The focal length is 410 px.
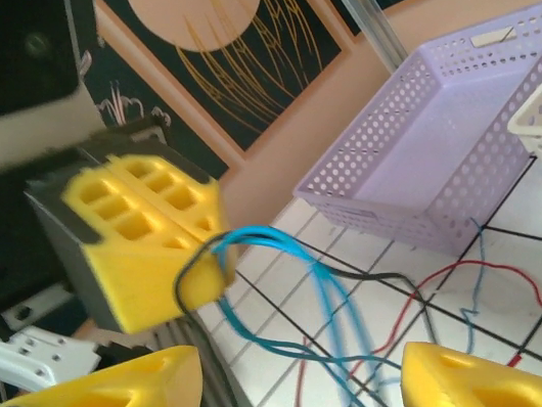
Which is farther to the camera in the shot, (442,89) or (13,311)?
(442,89)

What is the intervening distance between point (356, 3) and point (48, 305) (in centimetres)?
85.4

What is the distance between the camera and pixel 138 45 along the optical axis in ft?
2.318

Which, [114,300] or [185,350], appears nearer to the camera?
[185,350]

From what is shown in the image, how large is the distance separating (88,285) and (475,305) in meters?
0.324

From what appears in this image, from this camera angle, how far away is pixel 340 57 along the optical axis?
2.813 feet

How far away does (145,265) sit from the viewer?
119mm

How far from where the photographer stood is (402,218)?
38.1 centimetres

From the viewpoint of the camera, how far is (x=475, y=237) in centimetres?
39.5

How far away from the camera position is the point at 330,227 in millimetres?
602

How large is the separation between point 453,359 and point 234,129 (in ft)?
2.428

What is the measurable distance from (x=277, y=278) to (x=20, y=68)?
1.639 ft

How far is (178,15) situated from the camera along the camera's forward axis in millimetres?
726

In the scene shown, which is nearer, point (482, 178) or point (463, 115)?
point (482, 178)

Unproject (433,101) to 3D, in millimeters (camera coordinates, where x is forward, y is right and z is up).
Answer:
(652, 266, 167)

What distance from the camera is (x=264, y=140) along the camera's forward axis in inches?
32.02

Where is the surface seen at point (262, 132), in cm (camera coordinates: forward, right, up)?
(81.0, -1.6, 14.1)
